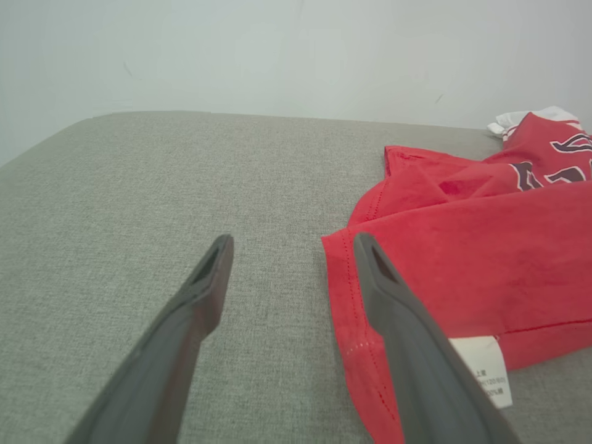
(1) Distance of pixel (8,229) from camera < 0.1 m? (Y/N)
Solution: N
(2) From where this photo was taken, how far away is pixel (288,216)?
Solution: 0.231 m
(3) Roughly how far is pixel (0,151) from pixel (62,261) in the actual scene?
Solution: 0.727 m
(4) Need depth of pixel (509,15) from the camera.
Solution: 0.502 m
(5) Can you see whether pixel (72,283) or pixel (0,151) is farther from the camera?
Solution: pixel (0,151)
